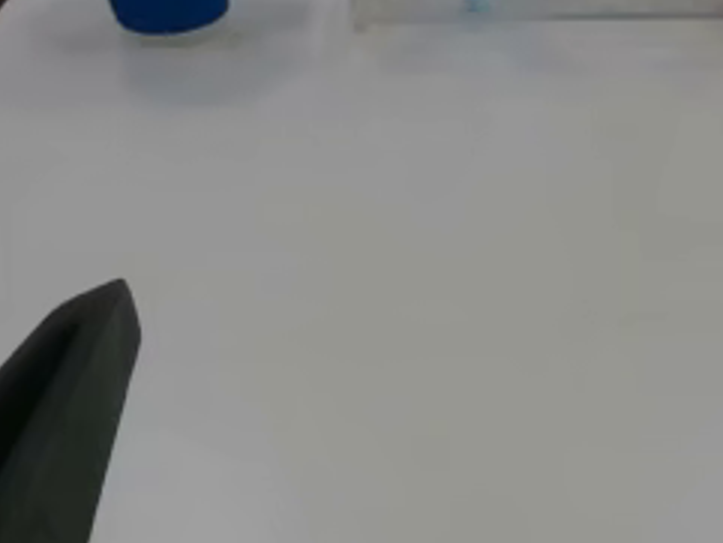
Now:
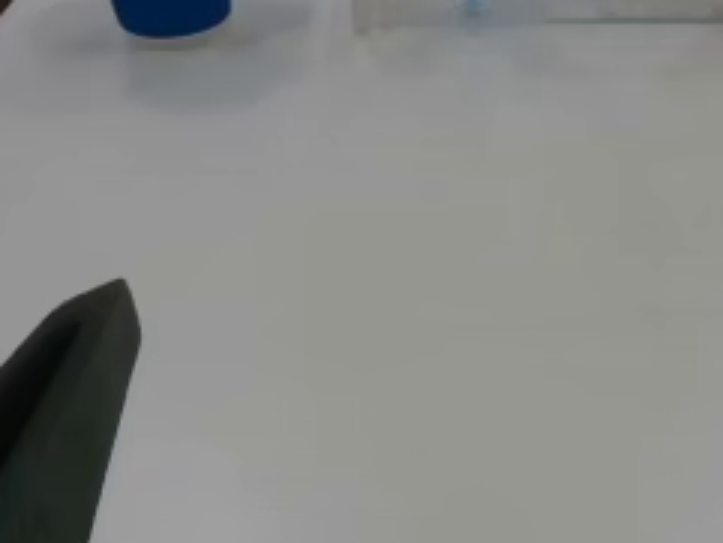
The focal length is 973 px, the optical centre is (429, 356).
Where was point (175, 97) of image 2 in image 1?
[173, 93]
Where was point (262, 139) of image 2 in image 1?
[261, 136]
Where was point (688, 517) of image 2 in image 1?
[690, 517]
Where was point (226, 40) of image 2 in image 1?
[225, 36]
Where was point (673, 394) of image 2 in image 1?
[675, 393]
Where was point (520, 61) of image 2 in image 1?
[520, 57]
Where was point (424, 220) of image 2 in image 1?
[424, 217]
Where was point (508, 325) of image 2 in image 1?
[509, 323]
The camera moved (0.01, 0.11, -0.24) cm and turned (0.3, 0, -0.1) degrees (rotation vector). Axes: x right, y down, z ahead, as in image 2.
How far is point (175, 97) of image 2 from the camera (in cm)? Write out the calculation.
Same point in image 1: (173, 93)
Lens distortion: small
With the camera's turn undone = (173, 93) rotated by (-0.3, 0, 0.1) degrees = (174, 98)
Shift in x = 174 − 175 = -1 px, too small to triangulate
Estimated depth ≈ 45.6 cm
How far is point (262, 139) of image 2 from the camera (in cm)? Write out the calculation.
Same point in image 1: (261, 136)
Lens distortion: small
With the camera's turn undone = (261, 136) rotated by (-0.3, 0, 0.1) degrees = (262, 141)
Shift in y = 141 − 139 = 2 px, too small to triangulate
Estimated depth ≈ 42.9 cm
